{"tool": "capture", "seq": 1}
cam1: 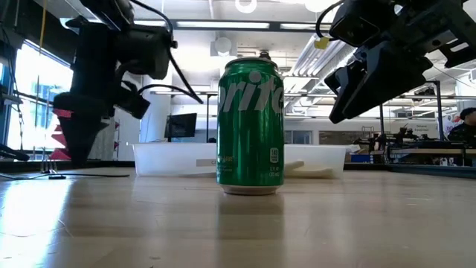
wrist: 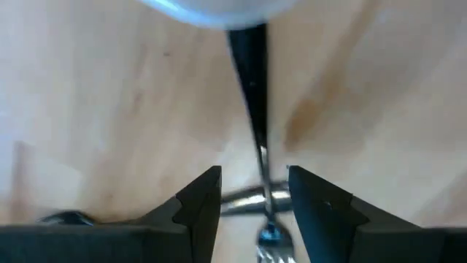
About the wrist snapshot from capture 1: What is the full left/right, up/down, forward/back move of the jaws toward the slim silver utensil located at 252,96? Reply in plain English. Looks like 0.2 centimeters to the left, 3.4 centimeters up and 1.2 centimeters forward.
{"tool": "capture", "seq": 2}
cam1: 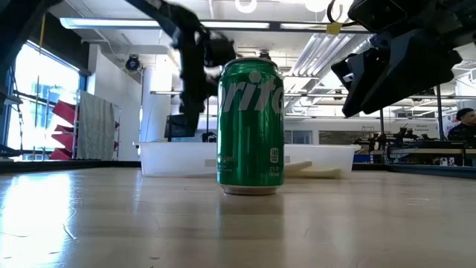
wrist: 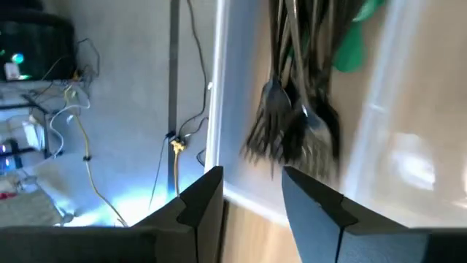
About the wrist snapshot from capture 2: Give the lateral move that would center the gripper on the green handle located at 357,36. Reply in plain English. 7.7 centimeters to the right to line up with the green handle located at 357,36.
